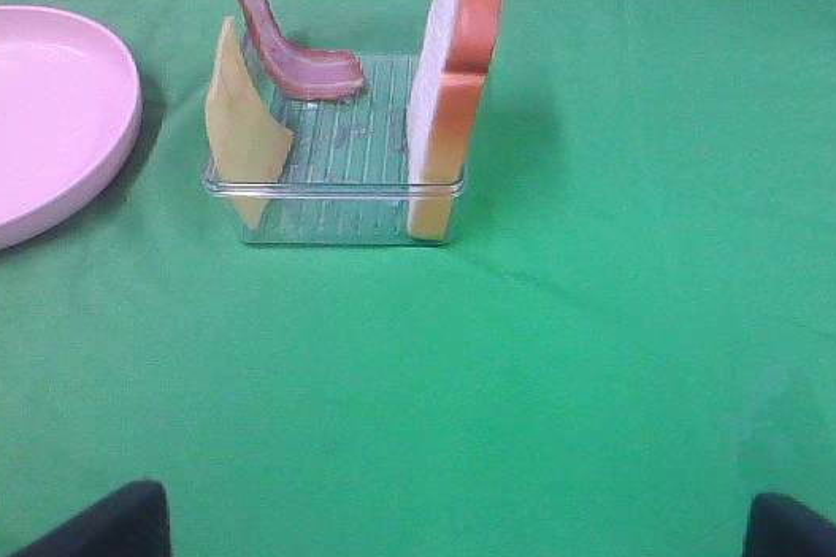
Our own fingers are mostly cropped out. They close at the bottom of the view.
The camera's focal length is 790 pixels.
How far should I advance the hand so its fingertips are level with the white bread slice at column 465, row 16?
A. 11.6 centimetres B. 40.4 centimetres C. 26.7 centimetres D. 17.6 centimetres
C
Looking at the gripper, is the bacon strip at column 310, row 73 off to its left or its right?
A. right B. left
B
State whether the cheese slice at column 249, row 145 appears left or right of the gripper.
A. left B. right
A
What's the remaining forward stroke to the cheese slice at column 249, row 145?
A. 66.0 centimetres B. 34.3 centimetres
B
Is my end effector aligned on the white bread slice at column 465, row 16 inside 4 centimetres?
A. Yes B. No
B
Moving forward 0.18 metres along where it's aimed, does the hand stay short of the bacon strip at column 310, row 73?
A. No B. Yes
B
